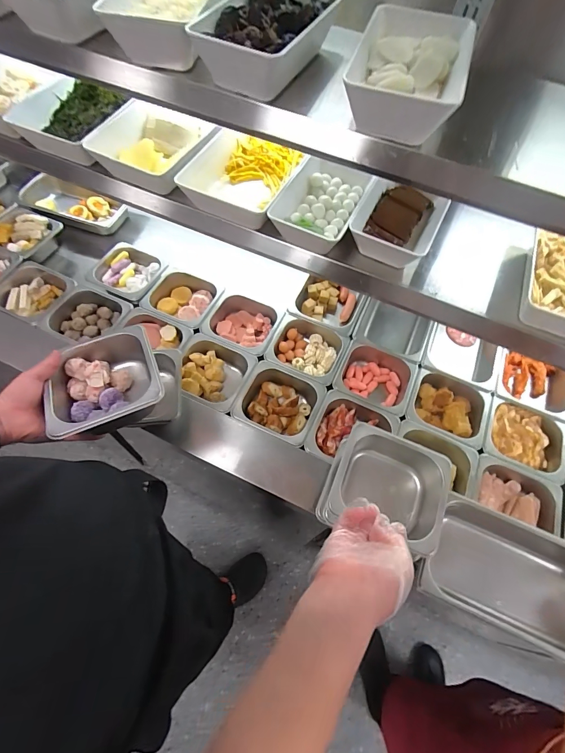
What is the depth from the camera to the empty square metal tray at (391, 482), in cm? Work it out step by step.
Opposite edges: (329, 470), (445, 512)
True size parallel to the image plane ~ 20.9 cm
Size in pixels = sqrt((445 - 329)**2 + (512 - 470)**2) = 123 px
Focal length ~ 360 px
Distance from the camera = focal length * true size / size in pixels = 360 * 20.9 / 123 = 61.2 cm
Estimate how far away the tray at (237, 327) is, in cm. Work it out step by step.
Opposite edges: (213, 312), (272, 337)
True size parallel to the image plane ~ 16.2 cm
Size in pixels = sqrt((272 - 213)**2 + (337 - 312)**2) = 64 px
Distance from the camera = focal length * true size / size in pixels = 360 * 16.2 / 64 = 91.1 cm
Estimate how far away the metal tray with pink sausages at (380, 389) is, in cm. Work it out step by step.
Opposite edges: (340, 365), (409, 392)
True size parallel to the image plane ~ 17.9 cm
Size in pixels = sqrt((409 - 340)**2 + (392 - 365)**2) = 74 px
Distance from the camera = focal length * true size / size in pixels = 360 * 17.9 / 74 = 87.1 cm
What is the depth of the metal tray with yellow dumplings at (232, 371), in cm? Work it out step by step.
Opposite edges: (185, 350), (247, 381)
True size parallel to the image plane ~ 16.4 cm
Size in pixels = sqrt((247 - 185)**2 + (381 - 350)**2) = 69 px
Distance from the camera = focal length * true size / size in pixels = 360 * 16.4 / 69 = 85.6 cm
